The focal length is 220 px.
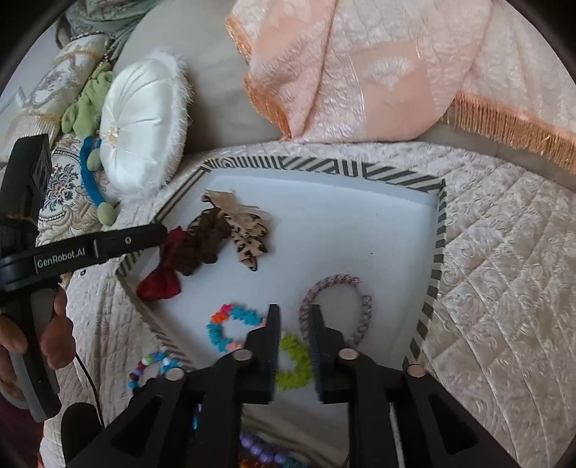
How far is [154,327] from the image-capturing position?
0.580ft

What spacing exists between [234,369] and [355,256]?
5.45 inches

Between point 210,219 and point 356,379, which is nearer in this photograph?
point 356,379

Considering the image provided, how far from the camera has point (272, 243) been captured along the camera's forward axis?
21.6 cm

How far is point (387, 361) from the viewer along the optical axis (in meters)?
0.126

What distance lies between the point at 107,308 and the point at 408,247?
0.408m

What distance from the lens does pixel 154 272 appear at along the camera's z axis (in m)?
0.229

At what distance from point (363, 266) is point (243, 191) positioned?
0.193 meters

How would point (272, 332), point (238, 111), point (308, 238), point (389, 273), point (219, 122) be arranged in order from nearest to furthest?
point (272, 332) → point (389, 273) → point (308, 238) → point (238, 111) → point (219, 122)

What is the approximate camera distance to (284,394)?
0.135 m

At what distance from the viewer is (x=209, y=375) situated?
7.0 cm

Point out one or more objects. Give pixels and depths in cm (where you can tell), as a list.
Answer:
- pinkish hair tie (339,279)
- leopard bow (206,244): 21.9 cm
- red bow (159,284): 21.9 cm
- blue frilly ring (215,331)
- striped-rimmed white box (324,167): 22.1 cm

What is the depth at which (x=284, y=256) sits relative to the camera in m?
0.203

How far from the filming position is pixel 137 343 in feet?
0.663

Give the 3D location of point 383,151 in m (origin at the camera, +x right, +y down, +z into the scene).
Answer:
(0.128, -0.143, 0.261)

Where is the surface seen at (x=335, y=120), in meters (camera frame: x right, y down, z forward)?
(0.068, -0.201, 0.282)

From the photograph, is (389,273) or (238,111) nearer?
(389,273)

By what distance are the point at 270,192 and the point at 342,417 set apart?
0.803 ft
